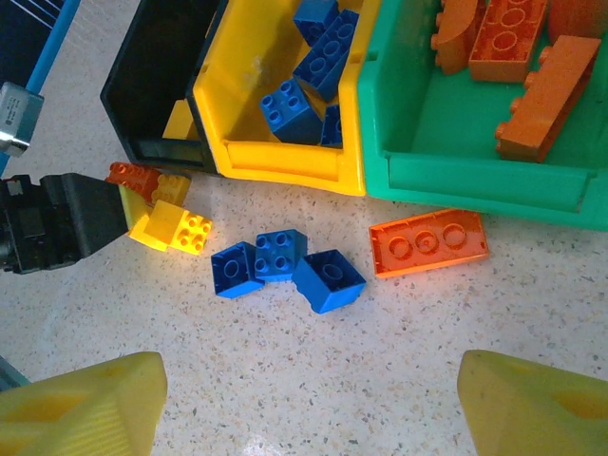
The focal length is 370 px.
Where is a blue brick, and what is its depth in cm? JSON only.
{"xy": [324, 277], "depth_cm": 22.5}
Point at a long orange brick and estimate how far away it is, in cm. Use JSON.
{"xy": [505, 45], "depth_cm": 22.1}
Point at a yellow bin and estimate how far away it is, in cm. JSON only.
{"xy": [258, 47], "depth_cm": 28.0}
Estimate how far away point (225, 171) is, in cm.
27.8
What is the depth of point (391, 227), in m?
0.23
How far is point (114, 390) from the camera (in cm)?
7.0
